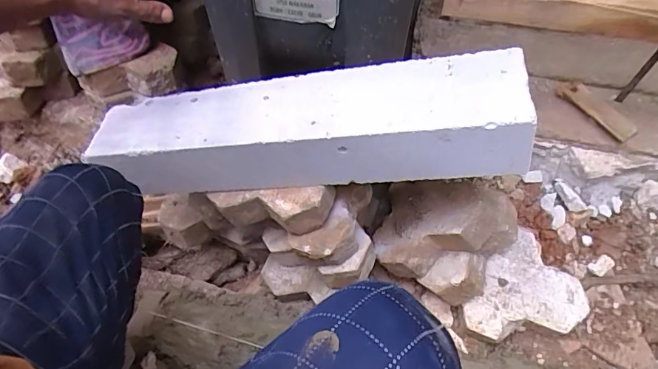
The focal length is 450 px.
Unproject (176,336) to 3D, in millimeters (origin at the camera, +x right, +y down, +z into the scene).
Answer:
(-252, 252, 751)

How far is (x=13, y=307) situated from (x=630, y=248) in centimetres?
99.3

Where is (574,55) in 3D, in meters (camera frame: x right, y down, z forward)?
(0.519, -0.273, 0.964)

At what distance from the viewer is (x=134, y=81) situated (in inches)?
37.23

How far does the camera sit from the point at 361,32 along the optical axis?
80.6 centimetres

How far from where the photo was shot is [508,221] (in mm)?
745

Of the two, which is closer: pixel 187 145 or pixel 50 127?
pixel 187 145

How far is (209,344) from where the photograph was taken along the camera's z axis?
740 mm

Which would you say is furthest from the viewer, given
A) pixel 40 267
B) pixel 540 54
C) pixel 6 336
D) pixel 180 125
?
pixel 540 54

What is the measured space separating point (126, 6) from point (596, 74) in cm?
90.4

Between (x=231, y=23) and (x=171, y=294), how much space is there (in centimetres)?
50.7

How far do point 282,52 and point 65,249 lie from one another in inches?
20.55

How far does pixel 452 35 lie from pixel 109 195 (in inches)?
31.06

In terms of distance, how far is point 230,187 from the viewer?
0.692 m

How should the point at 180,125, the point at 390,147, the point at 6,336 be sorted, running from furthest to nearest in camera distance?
the point at 180,125
the point at 390,147
the point at 6,336

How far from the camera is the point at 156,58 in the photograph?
954mm

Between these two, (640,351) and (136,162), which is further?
(640,351)

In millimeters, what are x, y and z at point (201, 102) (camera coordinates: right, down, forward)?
(-195, -126, 697)

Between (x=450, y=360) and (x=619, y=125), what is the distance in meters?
0.777

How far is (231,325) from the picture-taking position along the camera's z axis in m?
0.761

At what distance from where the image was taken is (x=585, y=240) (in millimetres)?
881

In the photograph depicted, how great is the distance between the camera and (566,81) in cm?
91.5

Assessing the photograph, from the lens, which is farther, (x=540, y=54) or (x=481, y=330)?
(x=540, y=54)
